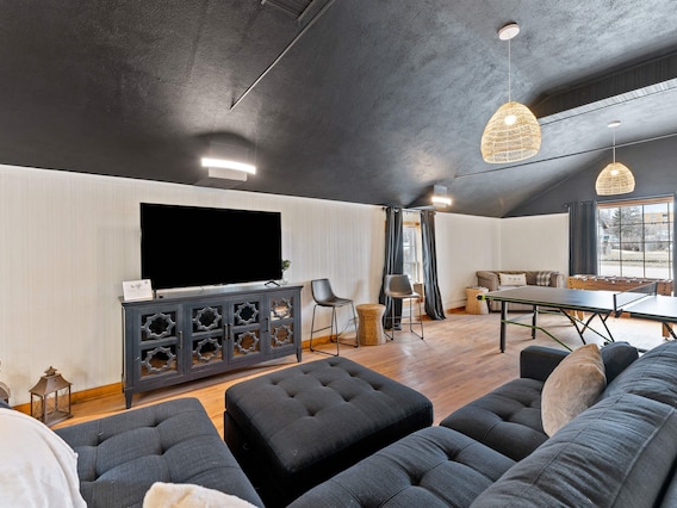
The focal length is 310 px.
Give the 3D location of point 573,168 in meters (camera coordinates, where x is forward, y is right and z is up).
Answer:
(6.17, 4.65, 1.68)

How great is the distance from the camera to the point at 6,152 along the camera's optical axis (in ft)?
7.92

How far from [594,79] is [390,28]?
2418 millimetres

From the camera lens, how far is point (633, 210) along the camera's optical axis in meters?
5.91

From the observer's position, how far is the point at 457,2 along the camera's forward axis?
2249mm

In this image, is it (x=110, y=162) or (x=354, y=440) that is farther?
(x=110, y=162)

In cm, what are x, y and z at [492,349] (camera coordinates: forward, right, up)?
(403, 199, -123)

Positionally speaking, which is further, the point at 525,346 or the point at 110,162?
the point at 525,346

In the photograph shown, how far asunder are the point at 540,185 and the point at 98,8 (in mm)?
7185

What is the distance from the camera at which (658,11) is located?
2346 millimetres

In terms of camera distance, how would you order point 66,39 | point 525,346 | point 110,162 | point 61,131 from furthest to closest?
point 525,346, point 110,162, point 61,131, point 66,39

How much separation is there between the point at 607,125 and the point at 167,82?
5712mm

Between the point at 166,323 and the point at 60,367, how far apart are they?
911 millimetres

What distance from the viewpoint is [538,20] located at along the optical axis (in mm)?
2466

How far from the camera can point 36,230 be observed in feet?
8.69

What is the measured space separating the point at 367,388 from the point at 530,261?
663 cm

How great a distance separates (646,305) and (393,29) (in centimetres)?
320

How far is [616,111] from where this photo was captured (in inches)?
164

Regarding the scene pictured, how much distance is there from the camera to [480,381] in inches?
122

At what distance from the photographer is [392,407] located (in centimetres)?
169

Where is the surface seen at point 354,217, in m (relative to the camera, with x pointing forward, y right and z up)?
(4.87, 0.25, 0.56)

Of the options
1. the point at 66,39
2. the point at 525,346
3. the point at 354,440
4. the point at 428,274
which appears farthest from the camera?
the point at 428,274

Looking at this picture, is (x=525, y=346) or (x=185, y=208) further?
(x=525, y=346)
